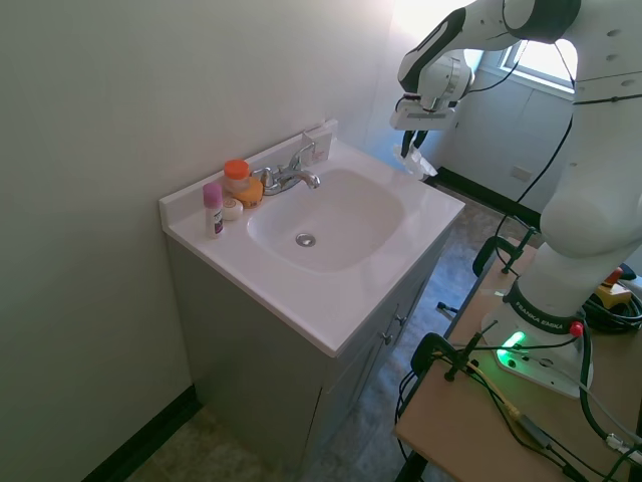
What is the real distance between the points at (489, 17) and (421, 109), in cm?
37.3
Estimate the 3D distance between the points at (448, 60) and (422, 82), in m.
0.082
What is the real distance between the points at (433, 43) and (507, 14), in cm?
16.5
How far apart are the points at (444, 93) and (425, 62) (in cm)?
11.6
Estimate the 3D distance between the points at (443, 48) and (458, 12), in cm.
6.9
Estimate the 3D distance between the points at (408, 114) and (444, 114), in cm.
12.8
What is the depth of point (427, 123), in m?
1.131
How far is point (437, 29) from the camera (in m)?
0.821
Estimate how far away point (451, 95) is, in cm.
95.7
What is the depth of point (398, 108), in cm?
107.0
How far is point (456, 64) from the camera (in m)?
0.927
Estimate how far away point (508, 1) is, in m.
0.678
